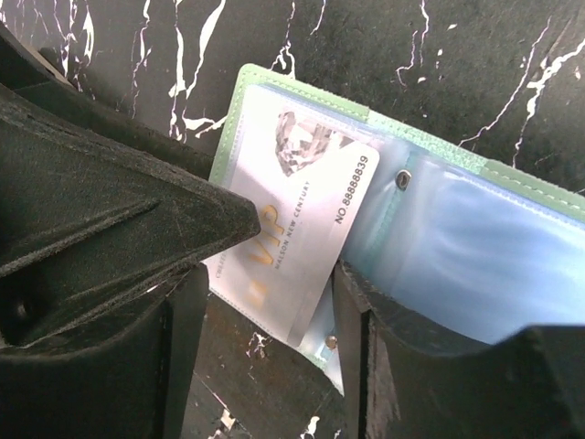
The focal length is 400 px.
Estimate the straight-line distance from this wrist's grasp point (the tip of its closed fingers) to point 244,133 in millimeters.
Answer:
55

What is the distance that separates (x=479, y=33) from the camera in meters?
0.12

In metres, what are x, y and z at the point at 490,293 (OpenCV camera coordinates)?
(0.057, 0.021, 0.114)

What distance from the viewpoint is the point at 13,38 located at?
14.5 centimetres

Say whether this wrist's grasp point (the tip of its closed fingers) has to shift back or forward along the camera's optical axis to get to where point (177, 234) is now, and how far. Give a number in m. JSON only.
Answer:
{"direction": "back", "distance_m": 0.024}

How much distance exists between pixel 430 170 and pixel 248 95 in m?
0.08

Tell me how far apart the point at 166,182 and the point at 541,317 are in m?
0.11

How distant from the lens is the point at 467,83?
0.12 meters

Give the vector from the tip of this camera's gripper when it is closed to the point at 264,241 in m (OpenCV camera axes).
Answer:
(-0.002, -0.010, 0.010)

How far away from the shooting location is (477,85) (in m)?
0.12

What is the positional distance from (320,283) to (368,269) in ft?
0.07

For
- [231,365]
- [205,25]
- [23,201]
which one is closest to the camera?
[23,201]

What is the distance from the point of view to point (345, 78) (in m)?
0.14

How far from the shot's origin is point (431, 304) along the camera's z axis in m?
0.12

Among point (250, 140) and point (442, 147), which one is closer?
point (442, 147)

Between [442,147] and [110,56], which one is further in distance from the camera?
[110,56]

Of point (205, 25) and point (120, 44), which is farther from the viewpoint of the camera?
point (120, 44)

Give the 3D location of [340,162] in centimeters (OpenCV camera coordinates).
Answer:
(1.6, -1.9, 13.6)

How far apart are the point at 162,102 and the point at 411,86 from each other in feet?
0.43

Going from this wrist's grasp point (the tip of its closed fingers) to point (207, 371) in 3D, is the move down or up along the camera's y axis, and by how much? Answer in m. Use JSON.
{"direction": "down", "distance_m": 0.065}

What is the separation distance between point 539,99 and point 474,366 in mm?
95

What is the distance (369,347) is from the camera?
8.5cm

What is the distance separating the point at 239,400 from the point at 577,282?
0.538ft

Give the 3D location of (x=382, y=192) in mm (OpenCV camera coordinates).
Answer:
(29, -9, 129)

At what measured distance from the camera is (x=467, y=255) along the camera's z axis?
11.7cm

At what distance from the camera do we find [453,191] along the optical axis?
0.385ft

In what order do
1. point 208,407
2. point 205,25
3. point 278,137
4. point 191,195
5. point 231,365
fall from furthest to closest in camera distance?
point 208,407
point 231,365
point 205,25
point 278,137
point 191,195
